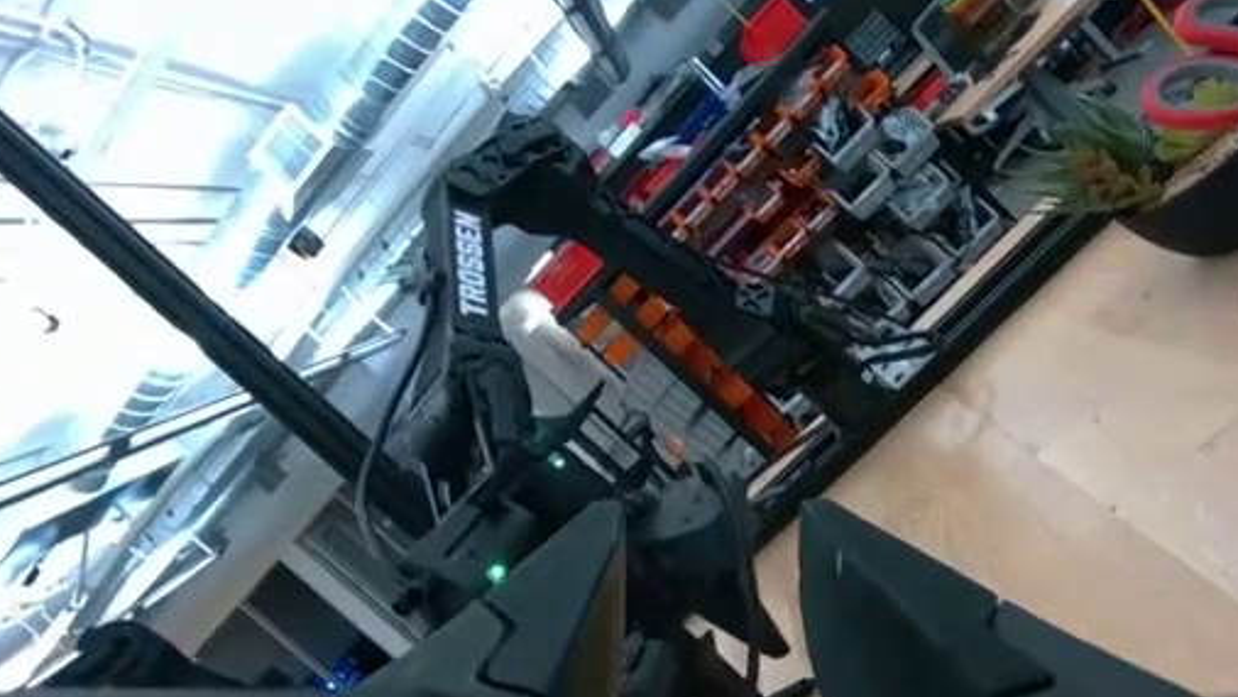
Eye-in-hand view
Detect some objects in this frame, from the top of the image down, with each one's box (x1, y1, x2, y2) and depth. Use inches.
- orange storage bin: [851, 71, 893, 115], 82.9 in
- gray storage bin: [878, 108, 940, 176], 82.2 in
- gray storage bin: [812, 108, 883, 171], 82.5 in
- gray storage bin: [832, 152, 898, 220], 83.6 in
- gray storage bin: [886, 166, 954, 230], 82.2 in
- gray storage bin: [937, 186, 1006, 267], 83.7 in
- gray storage bin: [873, 235, 957, 308], 84.8 in

